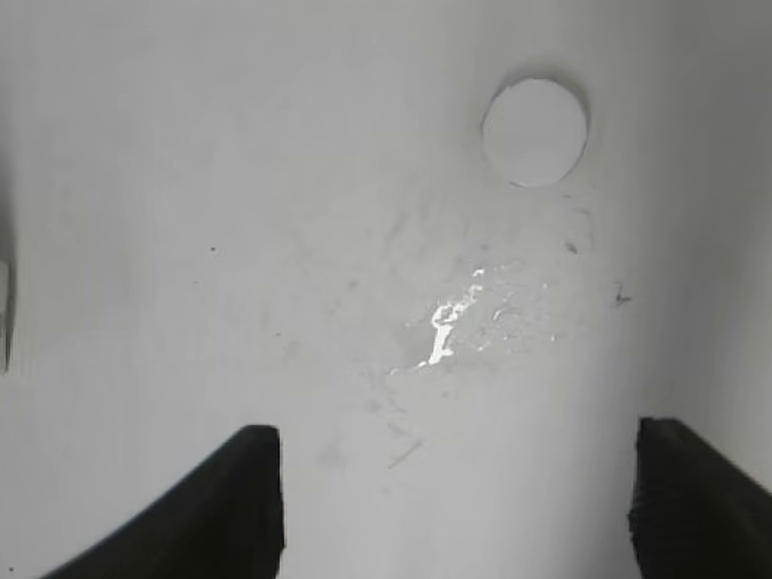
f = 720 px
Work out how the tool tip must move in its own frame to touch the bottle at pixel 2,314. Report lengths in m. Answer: It's 0.198 m to the left, 0.055 m down and 0.199 m forward.
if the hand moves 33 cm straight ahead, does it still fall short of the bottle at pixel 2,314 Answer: no
